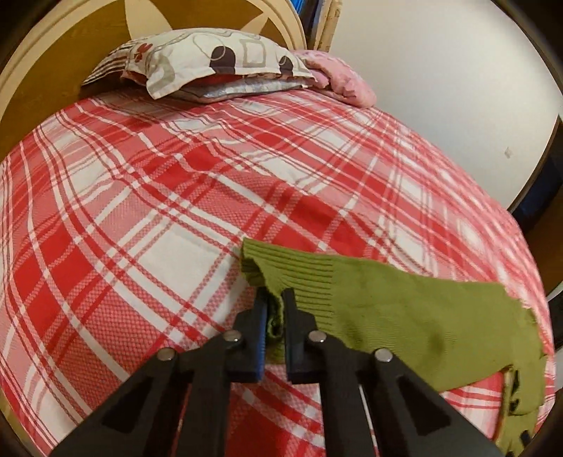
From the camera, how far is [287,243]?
6.16 inches

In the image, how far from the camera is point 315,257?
147 millimetres

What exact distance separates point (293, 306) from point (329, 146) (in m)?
0.286

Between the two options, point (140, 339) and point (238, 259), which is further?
point (238, 259)

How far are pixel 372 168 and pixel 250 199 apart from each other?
232mm

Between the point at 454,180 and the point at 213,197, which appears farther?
the point at 454,180

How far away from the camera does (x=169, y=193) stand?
6.21 inches

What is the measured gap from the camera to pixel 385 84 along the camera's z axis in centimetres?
120.6

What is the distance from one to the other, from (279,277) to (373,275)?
0.077m

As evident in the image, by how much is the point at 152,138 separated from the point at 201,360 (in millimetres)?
247

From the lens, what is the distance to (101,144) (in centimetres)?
18.5

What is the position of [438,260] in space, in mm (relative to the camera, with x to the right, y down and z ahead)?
(200, 26, 206)

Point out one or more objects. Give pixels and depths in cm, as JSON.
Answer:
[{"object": "patterned pillow", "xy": [211, 67], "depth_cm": 24.4}, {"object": "pink cloth", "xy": [341, 77], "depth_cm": 63.5}]

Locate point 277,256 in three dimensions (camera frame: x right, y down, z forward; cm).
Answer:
(0.2, 1.1, 14.0)

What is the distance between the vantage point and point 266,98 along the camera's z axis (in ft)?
1.383

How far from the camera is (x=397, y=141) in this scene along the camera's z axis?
499 millimetres

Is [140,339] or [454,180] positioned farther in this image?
[454,180]

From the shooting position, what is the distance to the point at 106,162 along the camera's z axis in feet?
0.544
